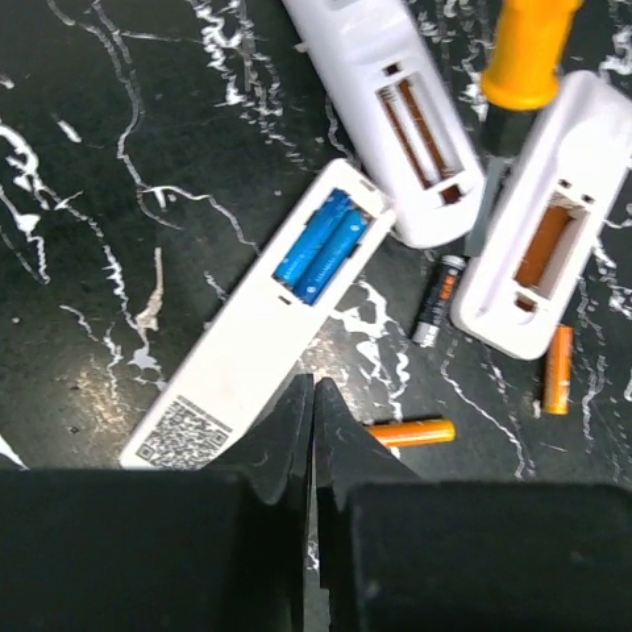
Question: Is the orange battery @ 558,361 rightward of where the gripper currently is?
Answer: Yes

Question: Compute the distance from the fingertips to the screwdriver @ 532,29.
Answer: Around 10.4 cm

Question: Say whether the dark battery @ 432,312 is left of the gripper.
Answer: No

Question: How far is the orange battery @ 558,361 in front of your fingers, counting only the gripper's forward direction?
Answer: Around 6.3 cm

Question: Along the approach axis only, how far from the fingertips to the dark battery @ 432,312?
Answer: Around 7.1 cm

